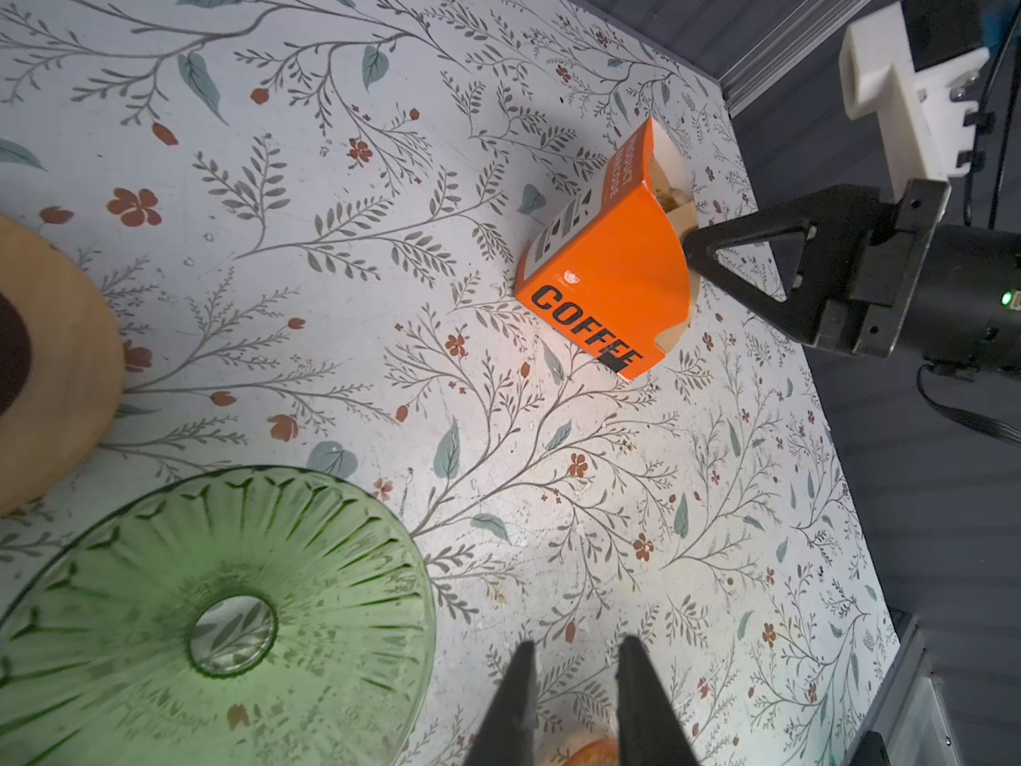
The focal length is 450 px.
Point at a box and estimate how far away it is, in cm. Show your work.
Pixel: (606, 279)
Endpoints: (573, 198), (692, 303)
Apparent size = √((692 - 573)² + (303 - 198)²) = 159 px
Real size ≈ 9.2 cm
Depth = focal length · real size / apparent size = 450 · 9.2 / 159 = 26.0 cm
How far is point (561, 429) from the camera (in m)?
0.300
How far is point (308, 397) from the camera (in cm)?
21.1
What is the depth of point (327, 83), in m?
0.253
